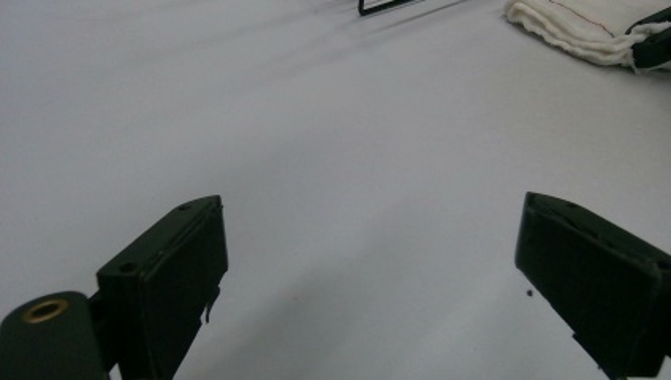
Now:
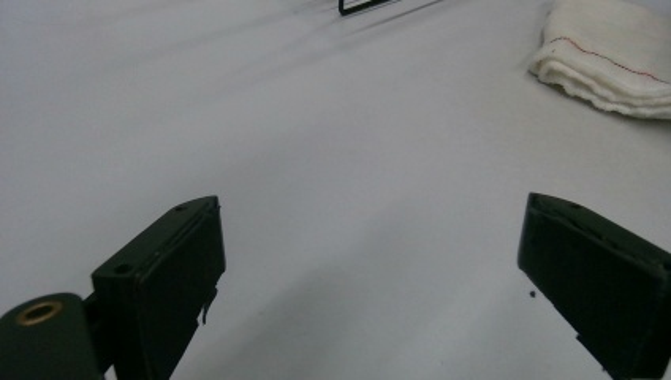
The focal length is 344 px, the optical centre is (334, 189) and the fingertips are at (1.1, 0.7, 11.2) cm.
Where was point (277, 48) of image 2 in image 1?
[299, 46]
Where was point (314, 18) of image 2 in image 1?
[333, 18]
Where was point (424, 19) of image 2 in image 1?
[442, 20]
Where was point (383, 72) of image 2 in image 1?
[404, 69]
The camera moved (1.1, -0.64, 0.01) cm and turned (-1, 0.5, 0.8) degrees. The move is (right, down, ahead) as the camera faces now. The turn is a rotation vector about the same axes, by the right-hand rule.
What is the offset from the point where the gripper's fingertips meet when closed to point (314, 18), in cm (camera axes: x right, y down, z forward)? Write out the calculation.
Same point in image 1: (333, 18)
Lens distortion: small
Without the rotation = (333, 18) rotated by (1, -0.5, -0.8) degrees = (328, 10)
Disparity in x = 328 - 314 = 14 px
Pixels from centre = 328 - 334 = -6 px
Depth = (focal length · move right - pixels from centre · move ahead) / disparity = (344 · 1.1 - (-6) · 0.01) / 14 = (378.4 - (-0.06)) / 14 = 378.46 / 14 = 27.0 cm
Right of the camera = (x - centre x) · depth / focal length = (314 - 334) · 27.0 / 344 = -1.6 cm
Down from the camera = (y - centre y) · depth / focal length = (18 - 189) · 27.0 / 344 = -13.4 cm
From the fingertips = (right, down, depth) - fingertips = (-1.6, -13.4, 27.0) - (1.1, 0.7, 11.2) = (-2.7, -14.1, 15.8) cm
Would closing now pinch that exact spot? no
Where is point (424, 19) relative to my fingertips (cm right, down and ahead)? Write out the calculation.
Same point in image 1: (442, 20)
Lens distortion: small
Without the rotation = (442, 20) rotated by (1, -0.5, -0.8) degrees = (437, 11)
Disparity in x = 437 - 424 = 13 px
Pixels from centre = 437 - 334 = 103 px
Depth = (focal length · move right - pixels from centre · move ahead) / disparity = (344 · 1.1 - 103 · 0.01) / 13 = (378.4 - 1.03) / 13 = 377.37 / 13 = 29.0 cm
Right of the camera = (x - centre x) · depth / focal length = (424 - 334) · 29.0 / 344 = 7.6 cm
Down from the camera = (y - centre y) · depth / focal length = (19 - 189) · 29.0 / 344 = -14.3 cm
From the fingertips = (right, down, depth) - fingertips = (7.6, -14.3, 29.0) - (1.1, 0.7, 11.2) = (6.5, -15.0, 17.8) cm
Would closing now pinch that exact spot? no
